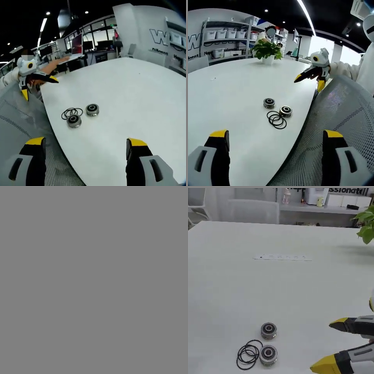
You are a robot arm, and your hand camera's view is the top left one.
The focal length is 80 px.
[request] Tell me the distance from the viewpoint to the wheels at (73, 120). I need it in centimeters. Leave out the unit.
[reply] 21.6
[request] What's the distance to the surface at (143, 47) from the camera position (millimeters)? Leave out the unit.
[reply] 1411
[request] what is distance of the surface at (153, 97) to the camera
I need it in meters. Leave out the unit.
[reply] 0.273
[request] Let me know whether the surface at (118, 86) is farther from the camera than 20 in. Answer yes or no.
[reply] no
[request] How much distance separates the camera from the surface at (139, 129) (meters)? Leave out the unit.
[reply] 0.180
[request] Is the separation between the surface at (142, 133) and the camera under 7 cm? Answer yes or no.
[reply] no
